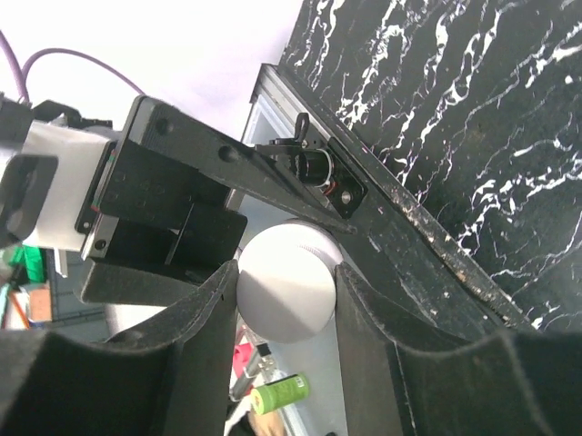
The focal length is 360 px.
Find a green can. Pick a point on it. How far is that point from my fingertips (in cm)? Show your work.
Where the fingertips would meet: at (287, 269), depth ≈ 14.9 cm
Green can: at (277, 394), depth ≈ 68.2 cm
Ahead = object depth - fingertip depth = 68.2 - 14.9 = 53.3 cm
Right of the fingertips ≈ -2.5 cm
Down from the fingertips ≈ 31.3 cm
Total distance = √(ahead² + right² + down²) = √(53.3² + (-2.5)² + 31.3²) = 61.9 cm
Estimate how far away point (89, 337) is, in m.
2.158
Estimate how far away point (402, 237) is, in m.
0.505
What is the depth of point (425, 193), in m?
0.465
